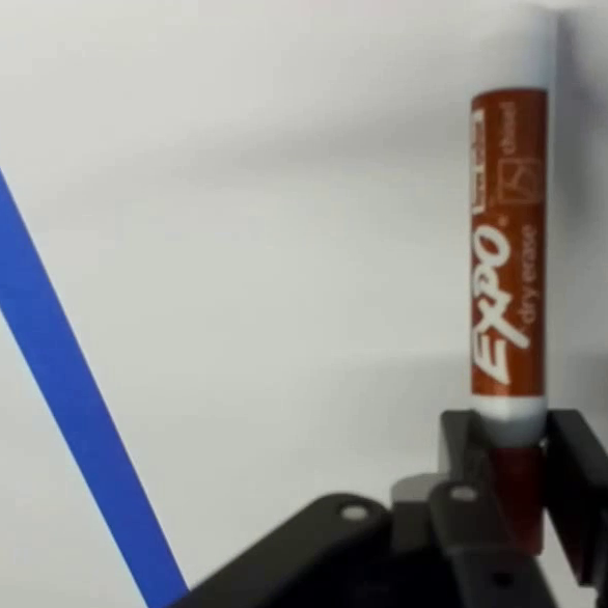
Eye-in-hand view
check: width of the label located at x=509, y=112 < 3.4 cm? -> yes
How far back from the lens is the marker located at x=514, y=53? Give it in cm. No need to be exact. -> 15
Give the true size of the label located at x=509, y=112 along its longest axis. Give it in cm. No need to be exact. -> 6
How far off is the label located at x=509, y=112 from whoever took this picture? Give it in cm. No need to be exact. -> 16
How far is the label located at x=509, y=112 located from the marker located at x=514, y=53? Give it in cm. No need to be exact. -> 1
